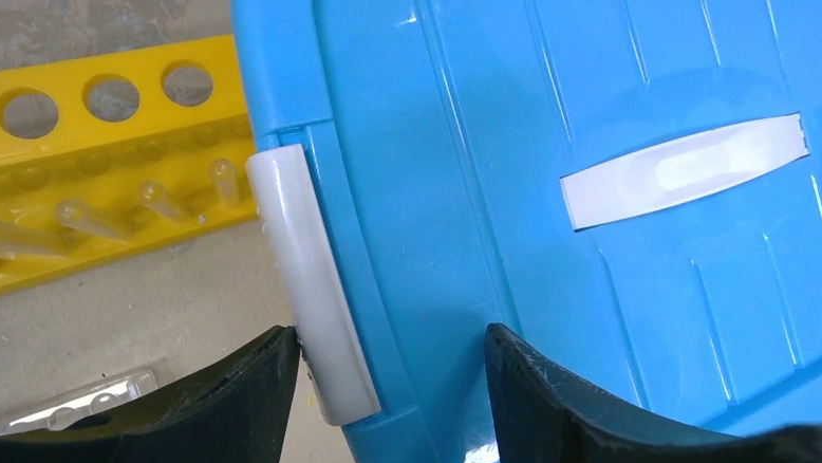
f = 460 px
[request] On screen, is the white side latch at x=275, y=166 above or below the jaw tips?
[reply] In the picture, the white side latch at x=275, y=166 is above the jaw tips.
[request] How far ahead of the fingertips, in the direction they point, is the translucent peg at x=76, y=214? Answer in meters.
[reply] Something like 0.063 meters.
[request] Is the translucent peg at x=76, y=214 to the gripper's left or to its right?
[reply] Left!
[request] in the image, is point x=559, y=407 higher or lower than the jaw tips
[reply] In the image, point x=559, y=407 appears lower than the jaw tips.
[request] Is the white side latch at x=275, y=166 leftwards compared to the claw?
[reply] yes
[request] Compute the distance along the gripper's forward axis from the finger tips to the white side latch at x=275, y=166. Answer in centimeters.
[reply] Approximately 1.9 centimeters.
